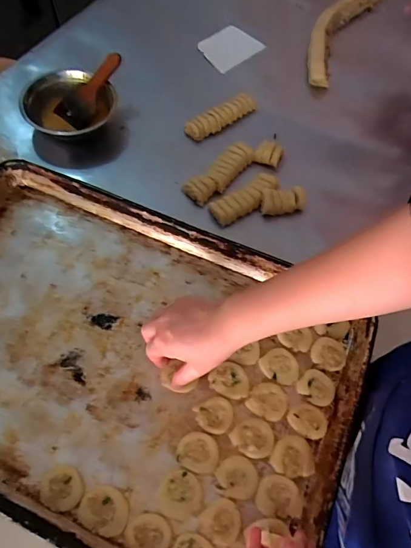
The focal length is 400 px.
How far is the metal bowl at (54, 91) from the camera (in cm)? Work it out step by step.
Edge pixels: (19, 103), (116, 103)
True size ≈ 17.8 cm
Size in the image = 116 - 19 = 97 px
Distance from the camera = focal length · true size / size in the image = 400 · 17.8 / 97 = 73.4 cm
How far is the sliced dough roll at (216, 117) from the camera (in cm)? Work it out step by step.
Edge pixels: (186, 136), (253, 100)
True size ≈ 14.6 cm
Size in the image = √((253 - 186)² + (136 - 100)²) = 76 px
Distance from the camera = focal length · true size / size in the image = 400 · 14.6 / 76 = 76.8 cm
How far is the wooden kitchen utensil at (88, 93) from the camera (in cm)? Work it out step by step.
Edge pixels: (119, 53), (67, 123)
True size ≈ 15.8 cm
Size in the image = √((119 - 67)² + (123 - 53)²) = 87 px
Distance from the camera = focal length · true size / size in the image = 400 · 15.8 / 87 = 72.6 cm
